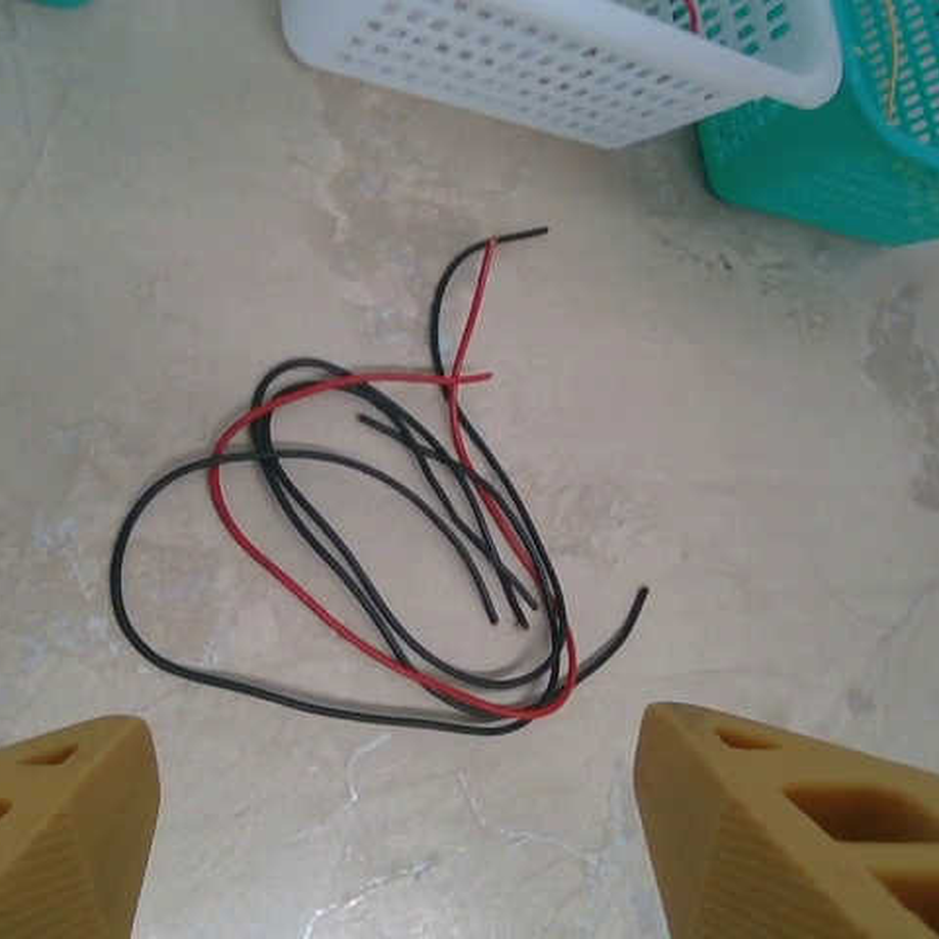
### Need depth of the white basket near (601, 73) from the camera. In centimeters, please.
31

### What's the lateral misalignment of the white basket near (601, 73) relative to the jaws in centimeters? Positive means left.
-9

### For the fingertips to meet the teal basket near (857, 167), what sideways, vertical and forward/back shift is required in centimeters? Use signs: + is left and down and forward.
[-24, -4, +34]

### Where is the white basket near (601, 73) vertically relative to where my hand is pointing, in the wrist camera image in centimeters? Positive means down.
-8

